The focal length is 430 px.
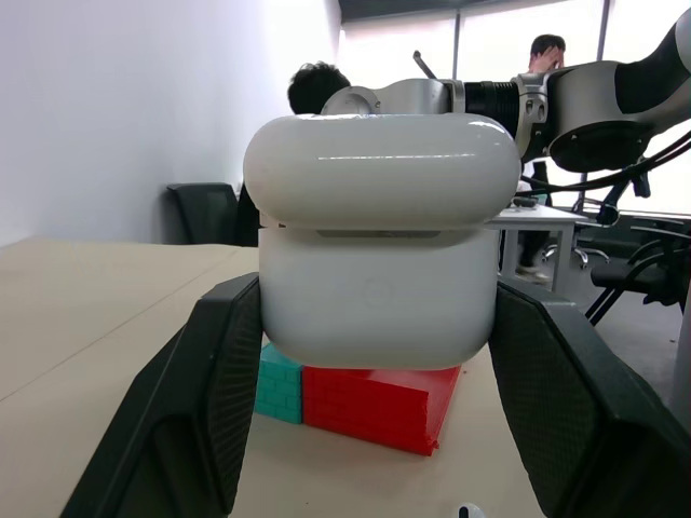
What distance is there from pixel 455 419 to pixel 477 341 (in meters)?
0.214

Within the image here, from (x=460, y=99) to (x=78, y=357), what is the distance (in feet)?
1.225

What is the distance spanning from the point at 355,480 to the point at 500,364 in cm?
16.1

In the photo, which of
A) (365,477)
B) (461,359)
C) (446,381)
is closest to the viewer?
(461,359)

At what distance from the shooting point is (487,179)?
75mm

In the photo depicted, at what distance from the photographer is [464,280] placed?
8.5 centimetres

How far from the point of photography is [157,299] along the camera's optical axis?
1.652 feet

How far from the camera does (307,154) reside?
7.6cm

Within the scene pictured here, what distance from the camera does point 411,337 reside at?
0.086 metres

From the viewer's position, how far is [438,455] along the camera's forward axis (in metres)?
0.242

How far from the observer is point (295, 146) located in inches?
3.04

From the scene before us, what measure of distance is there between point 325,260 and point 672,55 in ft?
1.032

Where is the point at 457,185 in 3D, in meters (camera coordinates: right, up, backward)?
(0.020, 0.014, -0.075)

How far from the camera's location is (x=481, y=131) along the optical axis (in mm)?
77

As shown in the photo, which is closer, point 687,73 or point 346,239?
point 346,239

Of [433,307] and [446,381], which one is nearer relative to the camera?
[433,307]

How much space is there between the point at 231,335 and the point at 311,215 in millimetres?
26

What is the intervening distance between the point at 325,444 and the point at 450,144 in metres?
0.214

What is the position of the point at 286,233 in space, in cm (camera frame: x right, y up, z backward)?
(-1.2, 0.6, -8.7)

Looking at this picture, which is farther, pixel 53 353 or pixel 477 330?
pixel 53 353

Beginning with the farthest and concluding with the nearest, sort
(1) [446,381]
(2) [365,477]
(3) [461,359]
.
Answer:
(1) [446,381] > (2) [365,477] > (3) [461,359]

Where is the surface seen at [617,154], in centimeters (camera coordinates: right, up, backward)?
(20.3, 8.1, -31.5)

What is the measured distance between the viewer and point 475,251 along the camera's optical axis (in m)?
0.085
